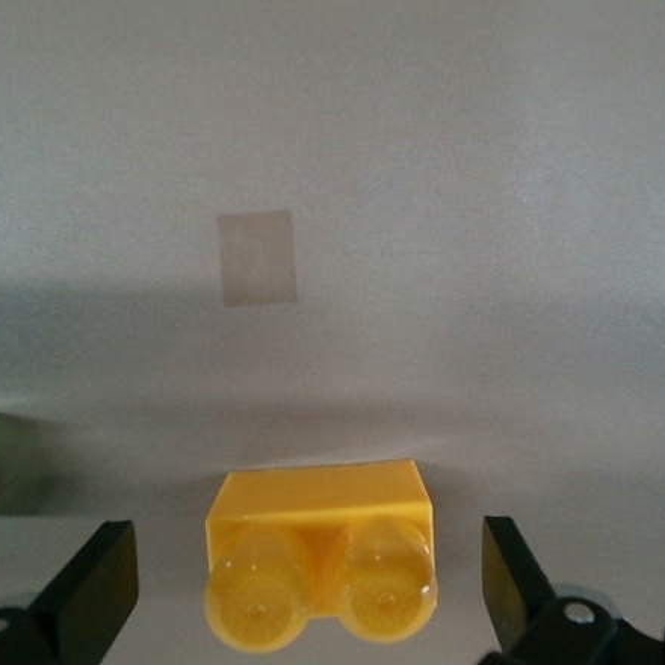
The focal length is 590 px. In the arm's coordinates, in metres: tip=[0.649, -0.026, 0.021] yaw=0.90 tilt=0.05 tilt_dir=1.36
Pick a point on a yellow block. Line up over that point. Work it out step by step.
Yellow block: pixel (316, 540)
Where the gripper would land: (312, 530)
Error right in the picture ≈ 0.001 m
Error up in the picture ≈ 0.000 m
Picture right, in the arm's axes = (cos(yaw), sin(yaw)) = (cos(0.90), sin(0.90)) = (0.622, 0.783)
Picture up, in the arm's axes = (-sin(yaw), cos(yaw)) = (-0.783, 0.622)
Move = error right * picture right + error up * picture up = 0.001 * (0.622, 0.783) + 0.000 * (-0.783, 0.622) = (0.001, 0.001) m
Target = tip + move = (0.649, -0.026) + (0.001, 0.001) = (0.650, -0.025) m
Length of the move = sqrt(0.001^2 + 0.001^2) = 0.001 m
Lined up before the move (within 0.02 m)? 0.001 < 0.02, so yes
